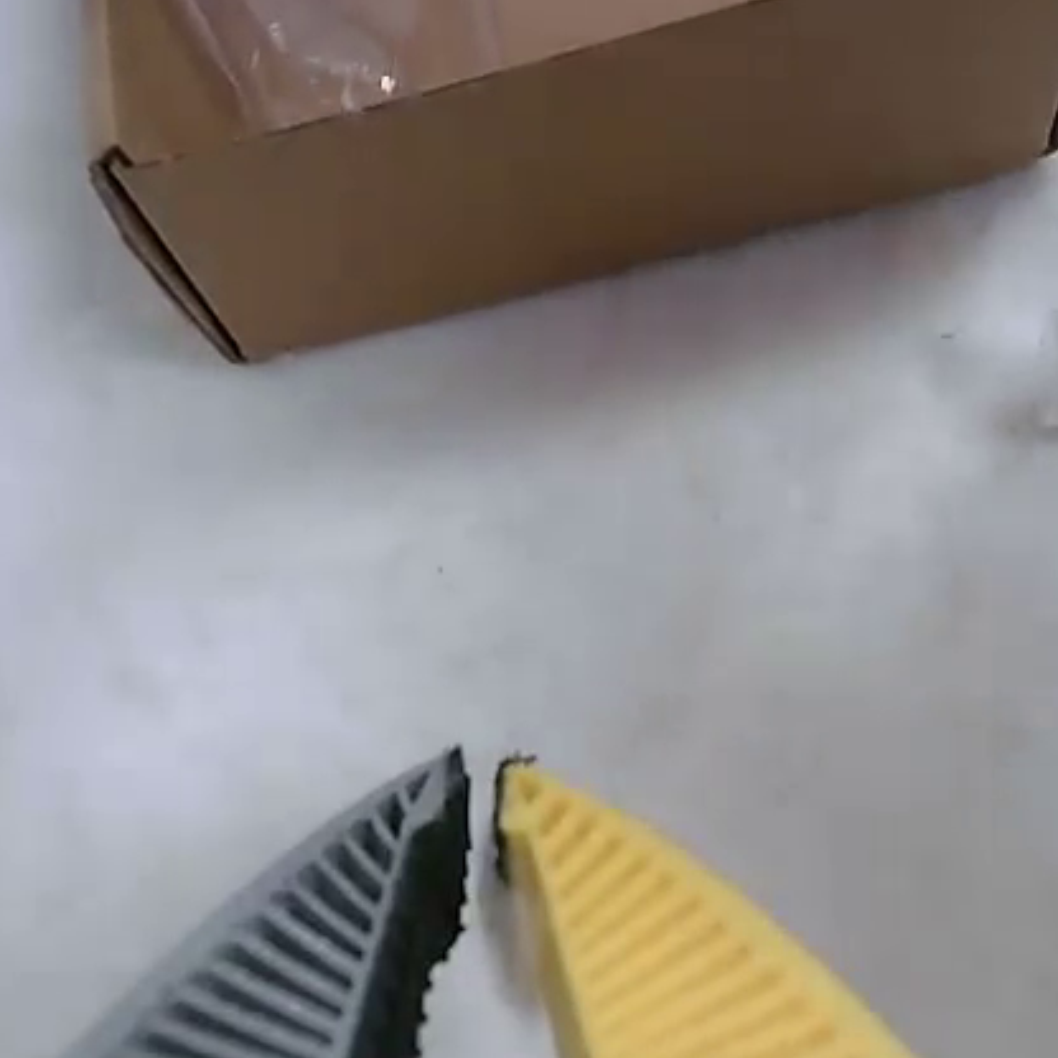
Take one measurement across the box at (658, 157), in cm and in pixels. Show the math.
Physical span ~ 15.7 cm
Edge pixels: (90, 157), (1036, 157)
Apparent span = 1036 - 90 = 946 px
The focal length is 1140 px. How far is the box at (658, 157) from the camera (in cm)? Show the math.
Depth = focal length * physical span / apparent span = 1140 * 15.7 / 946 = 18.9 cm
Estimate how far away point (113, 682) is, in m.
0.195
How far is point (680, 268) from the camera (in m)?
0.212
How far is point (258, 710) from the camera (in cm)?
18.9
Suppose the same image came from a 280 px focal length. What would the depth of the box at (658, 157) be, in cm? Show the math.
Depth = focal length * physical span / apparent span = 280 * 15.7 / 946 = 4.6 cm
